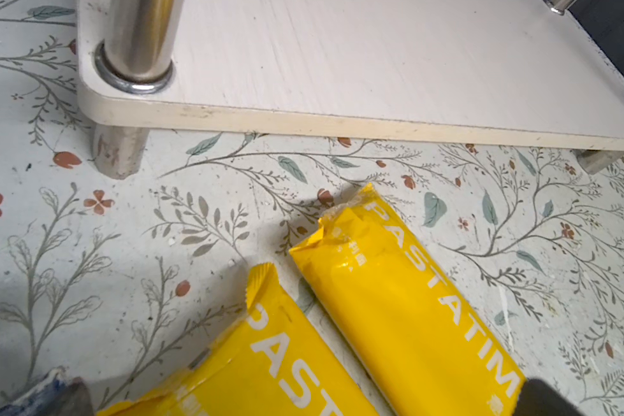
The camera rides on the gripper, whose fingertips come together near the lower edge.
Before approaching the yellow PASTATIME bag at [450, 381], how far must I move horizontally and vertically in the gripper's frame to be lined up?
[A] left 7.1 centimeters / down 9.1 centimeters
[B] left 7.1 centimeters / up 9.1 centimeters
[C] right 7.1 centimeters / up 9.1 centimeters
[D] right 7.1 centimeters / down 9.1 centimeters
D

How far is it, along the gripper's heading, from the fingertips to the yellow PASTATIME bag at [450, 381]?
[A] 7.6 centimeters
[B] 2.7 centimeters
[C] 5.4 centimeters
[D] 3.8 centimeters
A

